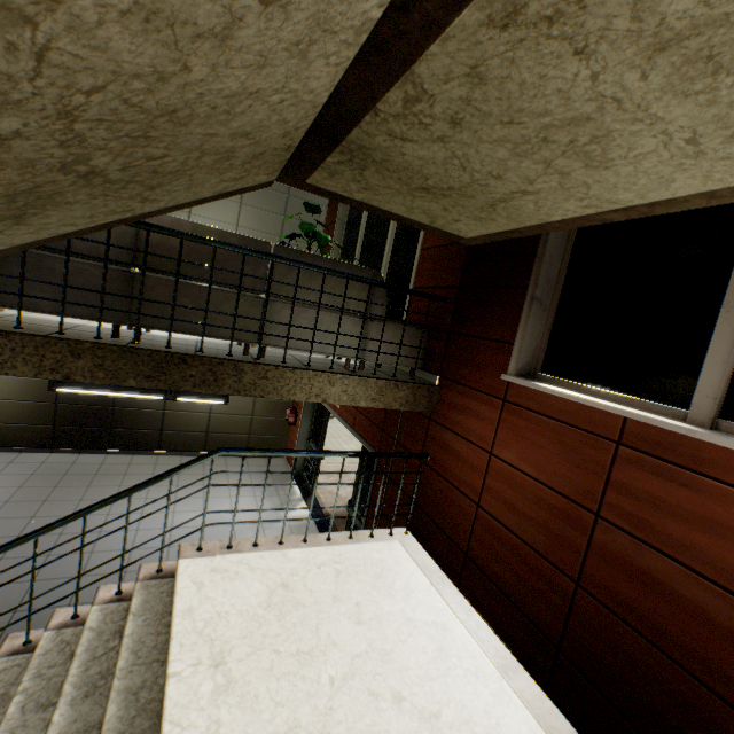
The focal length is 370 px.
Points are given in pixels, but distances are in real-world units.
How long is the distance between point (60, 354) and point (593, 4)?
3428 millimetres

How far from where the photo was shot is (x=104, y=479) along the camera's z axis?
726cm

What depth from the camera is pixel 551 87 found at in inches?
54.9

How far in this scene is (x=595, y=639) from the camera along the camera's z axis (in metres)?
2.32

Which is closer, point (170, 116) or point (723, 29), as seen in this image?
point (723, 29)

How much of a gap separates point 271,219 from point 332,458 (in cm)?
742

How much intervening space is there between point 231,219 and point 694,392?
28.6ft

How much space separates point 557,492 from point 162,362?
319cm

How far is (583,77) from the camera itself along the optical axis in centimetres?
131

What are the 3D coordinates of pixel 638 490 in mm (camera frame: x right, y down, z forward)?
(1635, 743, 2213)

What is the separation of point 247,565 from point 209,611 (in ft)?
1.80

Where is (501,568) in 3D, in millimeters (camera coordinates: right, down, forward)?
(1117, 1669, 3043)

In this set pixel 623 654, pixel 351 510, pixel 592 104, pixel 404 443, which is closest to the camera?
pixel 592 104

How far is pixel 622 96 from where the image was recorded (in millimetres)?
1369

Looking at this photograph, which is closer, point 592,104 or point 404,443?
point 592,104

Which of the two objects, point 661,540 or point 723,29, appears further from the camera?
point 661,540

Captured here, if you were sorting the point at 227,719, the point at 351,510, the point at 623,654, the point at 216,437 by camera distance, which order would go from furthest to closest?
the point at 216,437, the point at 351,510, the point at 623,654, the point at 227,719

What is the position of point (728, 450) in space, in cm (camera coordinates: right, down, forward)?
(184, 42, 187)

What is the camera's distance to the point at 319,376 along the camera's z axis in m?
3.48

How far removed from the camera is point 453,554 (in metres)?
3.58

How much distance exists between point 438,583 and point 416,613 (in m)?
0.50

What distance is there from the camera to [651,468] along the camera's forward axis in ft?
7.09

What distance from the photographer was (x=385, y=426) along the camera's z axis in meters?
5.11
